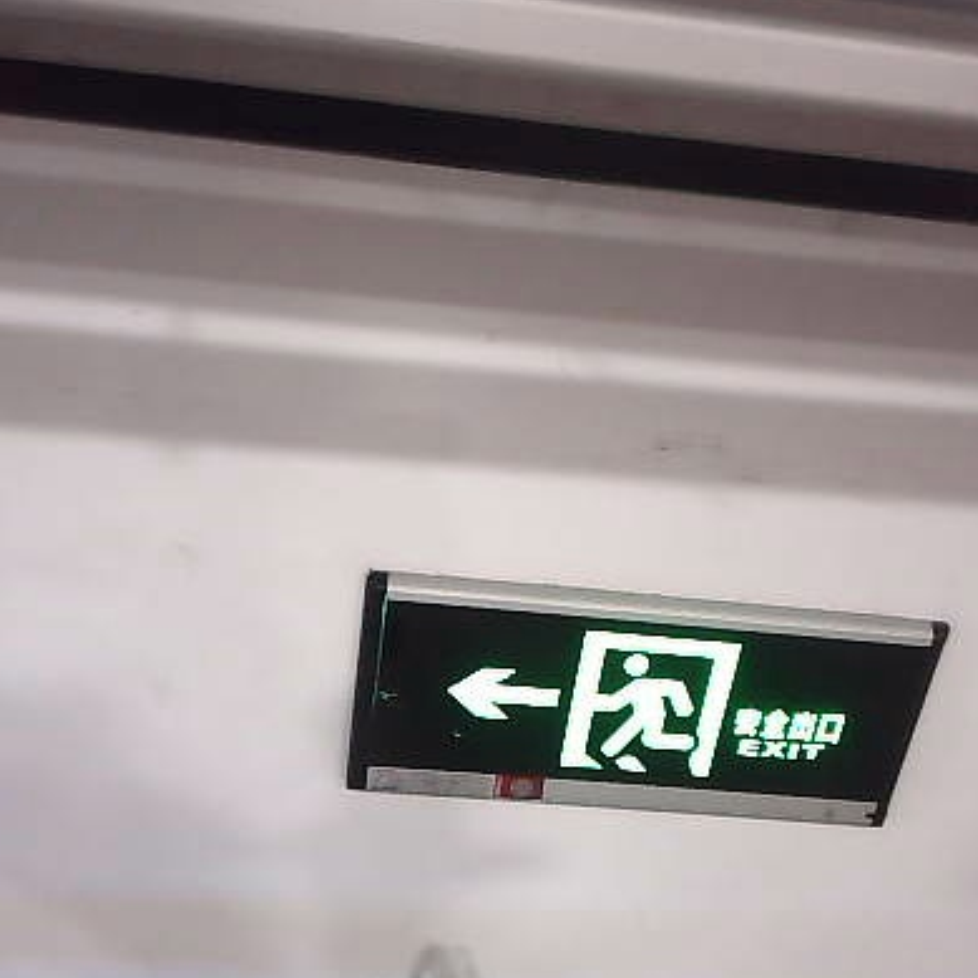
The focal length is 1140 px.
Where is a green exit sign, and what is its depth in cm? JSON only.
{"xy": [499, 690], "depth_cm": 61.5}
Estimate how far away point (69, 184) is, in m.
0.51
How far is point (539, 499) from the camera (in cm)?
57.8
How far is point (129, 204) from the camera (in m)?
0.51
